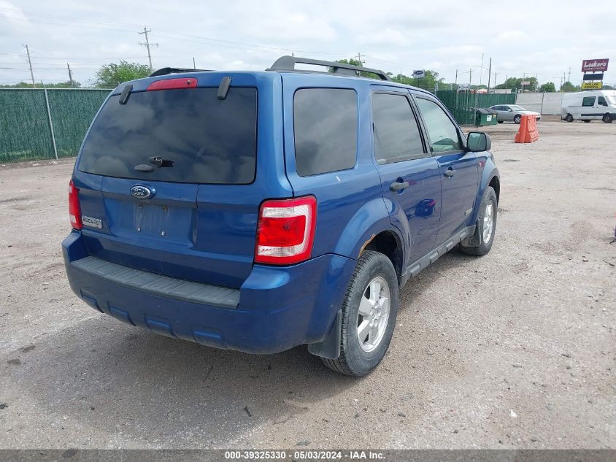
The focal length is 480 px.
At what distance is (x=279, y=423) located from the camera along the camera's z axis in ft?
8.91

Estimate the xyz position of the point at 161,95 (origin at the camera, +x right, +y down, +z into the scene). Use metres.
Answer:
(-0.86, -0.80, 2.80)

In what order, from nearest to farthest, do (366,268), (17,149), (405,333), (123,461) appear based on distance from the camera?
(123,461) → (366,268) → (405,333) → (17,149)

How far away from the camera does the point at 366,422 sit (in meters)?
2.71

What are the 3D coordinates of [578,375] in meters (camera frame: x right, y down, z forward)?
(1.77, 0.94, 3.11)

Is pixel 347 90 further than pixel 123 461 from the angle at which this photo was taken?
Yes

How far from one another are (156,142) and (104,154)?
502 mm

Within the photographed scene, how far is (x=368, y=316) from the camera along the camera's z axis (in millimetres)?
3090

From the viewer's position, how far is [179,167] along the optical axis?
103 inches

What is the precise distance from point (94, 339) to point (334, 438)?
215 centimetres

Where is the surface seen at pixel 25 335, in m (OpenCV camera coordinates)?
(-2.24, 0.83, 3.78)

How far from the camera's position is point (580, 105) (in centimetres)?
3433

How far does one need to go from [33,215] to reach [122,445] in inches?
260

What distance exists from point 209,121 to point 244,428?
1.72 meters

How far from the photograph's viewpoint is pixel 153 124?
9.13ft

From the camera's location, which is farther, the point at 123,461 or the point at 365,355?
the point at 365,355

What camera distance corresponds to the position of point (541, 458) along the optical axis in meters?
2.41

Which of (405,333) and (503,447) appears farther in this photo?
(405,333)

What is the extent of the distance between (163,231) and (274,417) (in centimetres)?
125

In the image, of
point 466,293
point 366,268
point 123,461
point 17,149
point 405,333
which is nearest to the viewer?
point 123,461

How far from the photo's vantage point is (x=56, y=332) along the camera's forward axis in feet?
12.5

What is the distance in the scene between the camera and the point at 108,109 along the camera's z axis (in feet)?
10.2

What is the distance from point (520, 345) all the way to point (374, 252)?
4.61 feet
